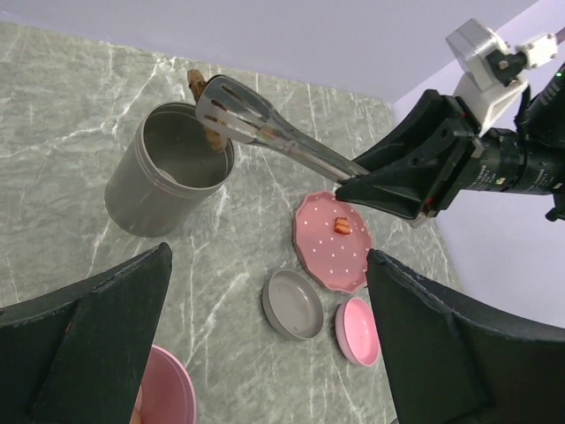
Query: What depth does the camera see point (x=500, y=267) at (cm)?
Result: Estimated at 88.1 cm.
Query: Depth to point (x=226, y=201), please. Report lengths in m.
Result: 0.551 m, roughly.
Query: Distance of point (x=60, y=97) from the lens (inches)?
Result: About 17.8 in from the camera.
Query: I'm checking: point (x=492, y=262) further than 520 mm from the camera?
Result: yes
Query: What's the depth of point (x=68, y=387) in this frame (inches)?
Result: That's 3.1 in.
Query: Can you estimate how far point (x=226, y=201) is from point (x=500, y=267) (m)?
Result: Straight line: 0.745 m.
